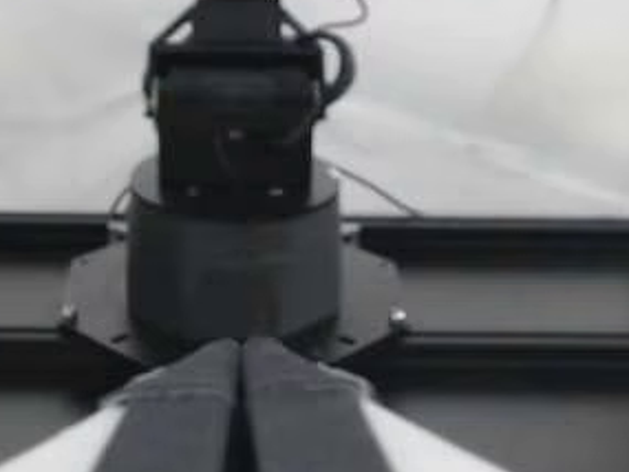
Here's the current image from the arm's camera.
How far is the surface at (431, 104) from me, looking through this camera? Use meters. about 0.908 m
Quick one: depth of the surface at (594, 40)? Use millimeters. about 894 mm
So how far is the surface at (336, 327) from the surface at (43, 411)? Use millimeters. about 155 mm
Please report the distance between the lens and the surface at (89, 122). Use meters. about 0.901 m
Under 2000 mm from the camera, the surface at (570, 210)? yes
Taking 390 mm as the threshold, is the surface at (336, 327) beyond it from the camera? yes
